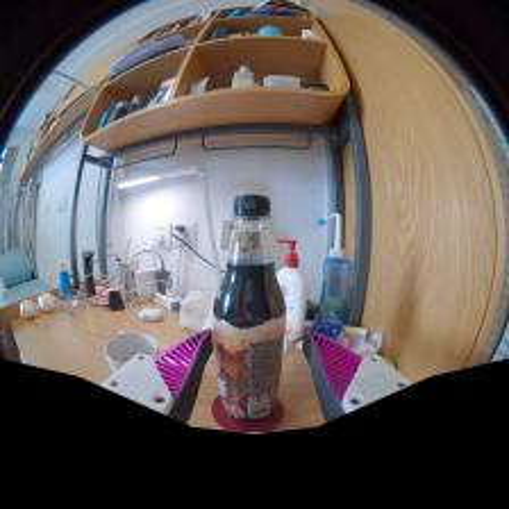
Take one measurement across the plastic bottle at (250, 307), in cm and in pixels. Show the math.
Actual size ≈ 5.0 cm
Edges: (214, 304), (284, 310)
Size in the image = sqrt((284 - 214)^2 + (310 - 304)^2) = 70 px
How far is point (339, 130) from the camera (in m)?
0.436
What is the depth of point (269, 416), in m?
0.173
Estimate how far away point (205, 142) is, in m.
0.546
